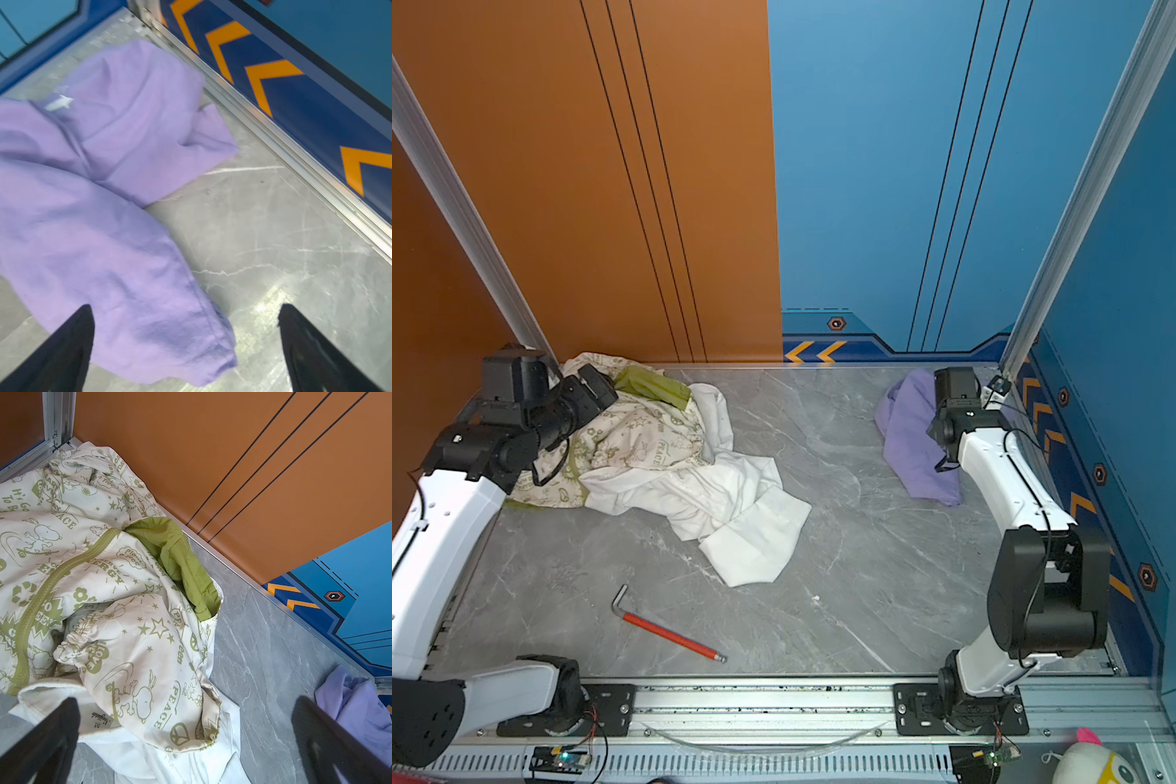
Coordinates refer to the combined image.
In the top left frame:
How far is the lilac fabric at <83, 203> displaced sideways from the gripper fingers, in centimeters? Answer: 10.4 centimeters to the left.
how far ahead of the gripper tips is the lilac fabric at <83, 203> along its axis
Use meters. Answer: Approx. 0.138 meters.
